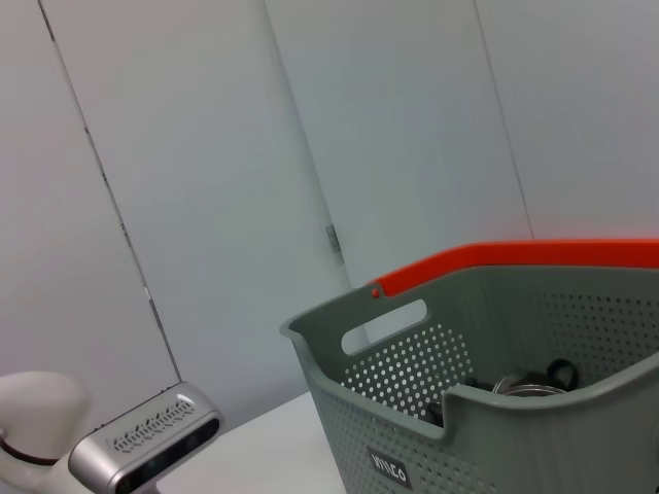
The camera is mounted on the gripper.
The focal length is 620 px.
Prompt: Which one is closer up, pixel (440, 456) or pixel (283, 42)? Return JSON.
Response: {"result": "pixel (440, 456)"}

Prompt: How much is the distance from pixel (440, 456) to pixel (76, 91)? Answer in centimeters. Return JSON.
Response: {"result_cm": 72.8}

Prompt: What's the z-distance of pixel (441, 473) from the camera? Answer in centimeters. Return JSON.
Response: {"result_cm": 40.7}

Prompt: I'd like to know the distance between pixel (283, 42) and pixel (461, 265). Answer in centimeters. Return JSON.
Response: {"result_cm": 45.3}

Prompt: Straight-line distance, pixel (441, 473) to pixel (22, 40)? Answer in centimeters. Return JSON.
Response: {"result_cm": 78.6}

